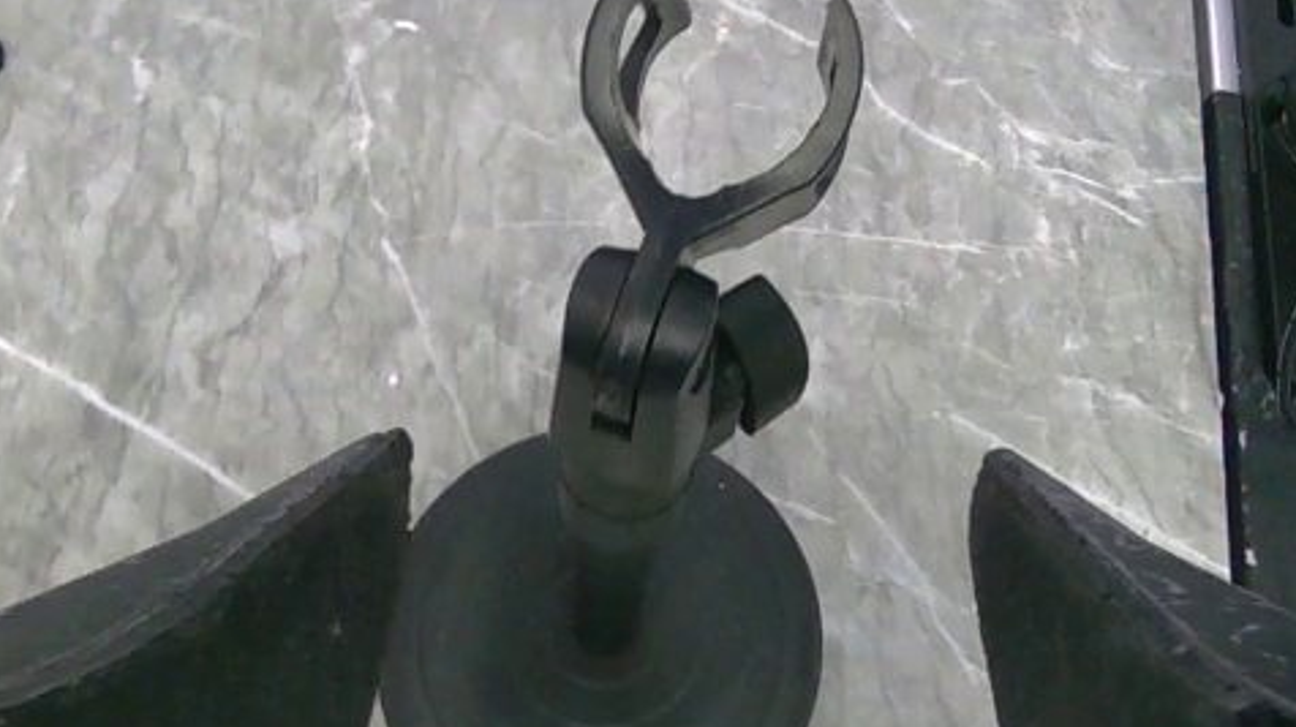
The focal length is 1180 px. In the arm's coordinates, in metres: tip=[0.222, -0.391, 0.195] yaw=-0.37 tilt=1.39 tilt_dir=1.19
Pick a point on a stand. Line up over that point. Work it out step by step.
Stand: pixel (600, 690)
Spot straight below the gripper: (645, 717)
Offset right in the picture ≈ -0.012 m
Offset up in the picture ≈ 0.006 m
Picture right, in the arm's axes = (cos(yaw), sin(yaw)) = (cos(-0.37), sin(-0.37)) = (0.932, -0.362)
Picture up, in the arm's axes = (-sin(yaw), cos(yaw)) = (0.362, 0.932)
Move = offset right · picture right + offset up · picture up = -0.012 · (0.932, -0.362) + 0.006 · (0.362, 0.932) = (-0.009, 0.010) m
Goal = tip + move = (0.222, -0.391) + (-0.009, 0.010) = (0.213, -0.381) m
Distance to move = √((-0.009)² + 0.010²) = 0.013 m
Lined up to begin with (within 0.02 m)? 0.013 < 0.02, so yes
